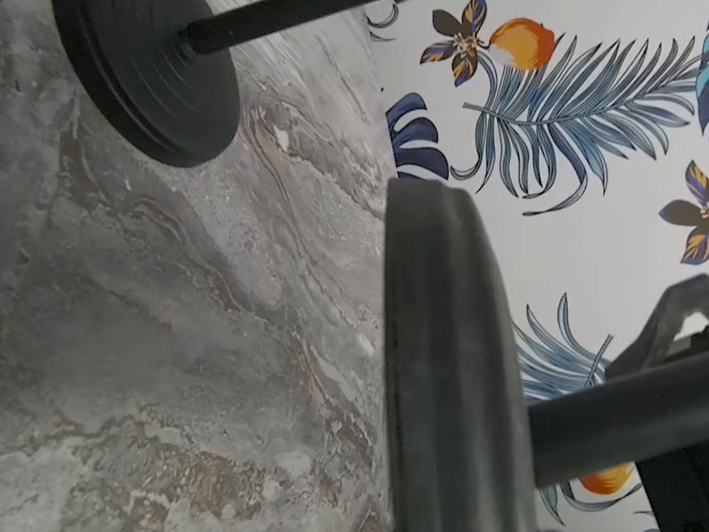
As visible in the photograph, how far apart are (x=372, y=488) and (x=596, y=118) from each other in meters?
0.502

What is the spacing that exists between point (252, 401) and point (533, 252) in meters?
0.464

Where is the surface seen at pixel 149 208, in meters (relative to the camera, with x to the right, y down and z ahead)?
(-0.092, -0.026, 0.297)

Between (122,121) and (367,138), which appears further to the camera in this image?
(367,138)

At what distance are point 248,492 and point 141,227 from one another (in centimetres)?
13.7

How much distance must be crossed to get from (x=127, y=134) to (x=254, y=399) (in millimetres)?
144

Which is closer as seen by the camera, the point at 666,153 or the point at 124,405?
the point at 124,405

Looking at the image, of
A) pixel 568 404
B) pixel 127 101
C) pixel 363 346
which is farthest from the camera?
pixel 363 346

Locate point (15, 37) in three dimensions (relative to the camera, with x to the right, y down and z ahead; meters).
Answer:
(-0.126, -0.084, 0.252)

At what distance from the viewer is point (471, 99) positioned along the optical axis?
744 millimetres

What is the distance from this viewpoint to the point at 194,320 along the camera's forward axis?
308 mm

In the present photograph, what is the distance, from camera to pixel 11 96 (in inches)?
9.61

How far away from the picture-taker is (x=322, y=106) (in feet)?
1.733

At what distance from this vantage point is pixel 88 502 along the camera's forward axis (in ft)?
0.772

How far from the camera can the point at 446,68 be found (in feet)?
2.502

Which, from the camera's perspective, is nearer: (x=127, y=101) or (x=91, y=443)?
(x=91, y=443)

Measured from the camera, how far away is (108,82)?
277 millimetres

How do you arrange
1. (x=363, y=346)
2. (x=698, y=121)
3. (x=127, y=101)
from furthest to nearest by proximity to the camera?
(x=698, y=121) > (x=363, y=346) > (x=127, y=101)

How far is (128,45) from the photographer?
28.5 cm

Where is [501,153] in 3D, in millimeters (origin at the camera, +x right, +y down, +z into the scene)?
(197, -141, 721)

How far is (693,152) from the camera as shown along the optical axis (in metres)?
0.621

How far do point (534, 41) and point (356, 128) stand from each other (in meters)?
0.303

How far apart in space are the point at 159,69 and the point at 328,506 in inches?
10.34
